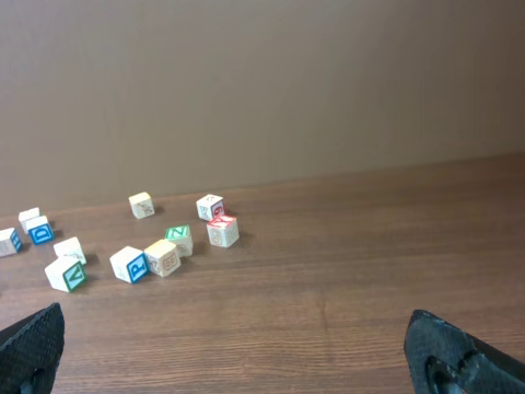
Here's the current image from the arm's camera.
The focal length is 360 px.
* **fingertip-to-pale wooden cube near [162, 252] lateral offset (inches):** left 3.5
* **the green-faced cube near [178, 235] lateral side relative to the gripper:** left
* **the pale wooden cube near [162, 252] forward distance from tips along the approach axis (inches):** 11.3
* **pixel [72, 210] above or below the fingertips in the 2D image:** above
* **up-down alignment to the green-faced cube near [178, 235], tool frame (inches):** down 6.4
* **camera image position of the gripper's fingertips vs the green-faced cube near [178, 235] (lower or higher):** lower
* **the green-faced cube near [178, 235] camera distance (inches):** 17.9
